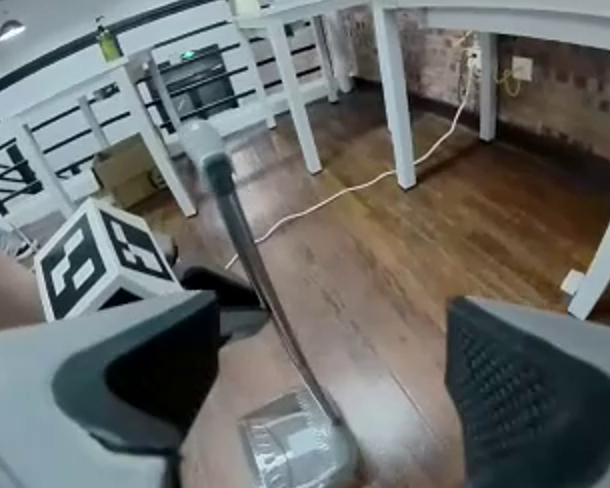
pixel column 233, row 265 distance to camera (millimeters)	1101
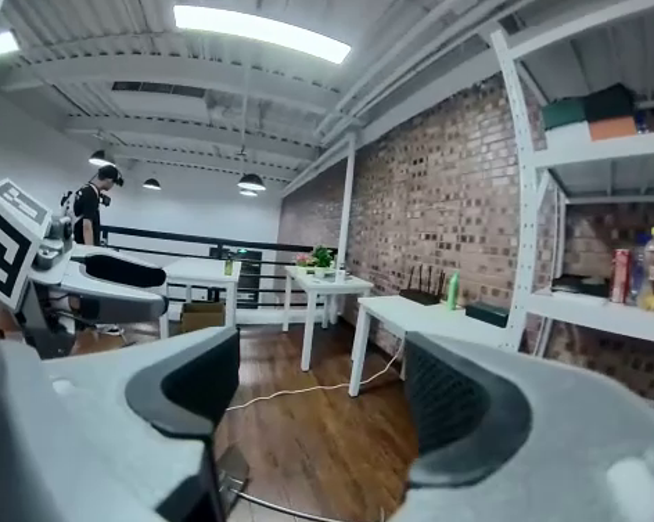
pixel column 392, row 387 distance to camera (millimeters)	1546
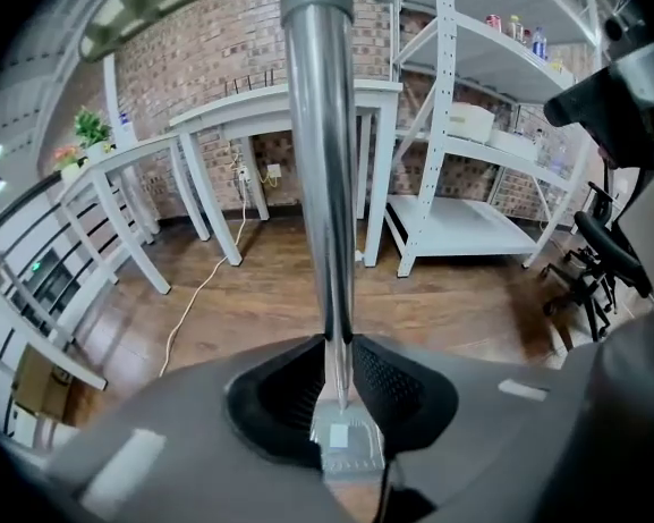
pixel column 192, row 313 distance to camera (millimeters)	675
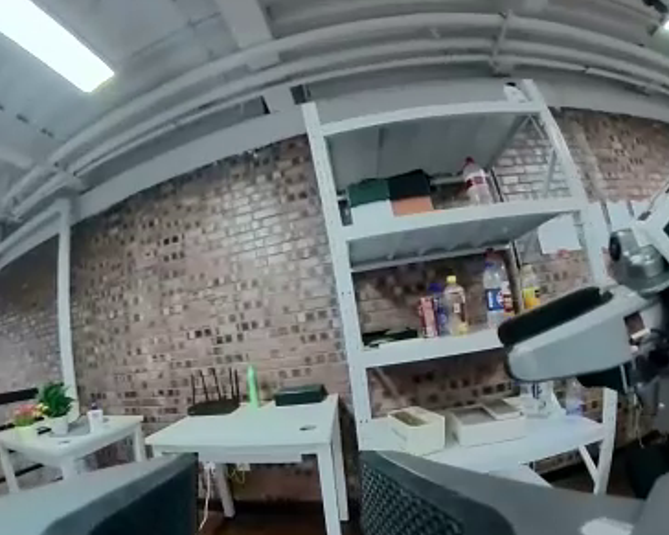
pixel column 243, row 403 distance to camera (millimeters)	1381
